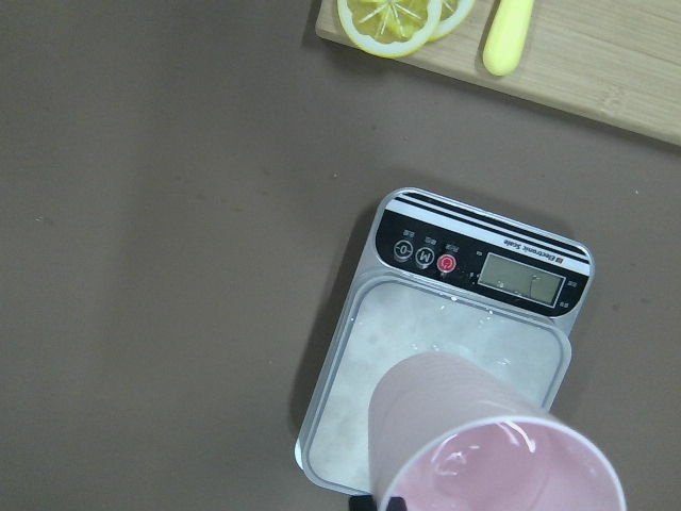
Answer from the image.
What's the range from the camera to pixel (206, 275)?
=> About 13.0 inches
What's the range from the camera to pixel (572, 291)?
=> About 12.6 inches
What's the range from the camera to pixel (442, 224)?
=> About 12.1 inches
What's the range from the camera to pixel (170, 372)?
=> About 13.4 inches
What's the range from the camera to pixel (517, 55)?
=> About 11.4 inches
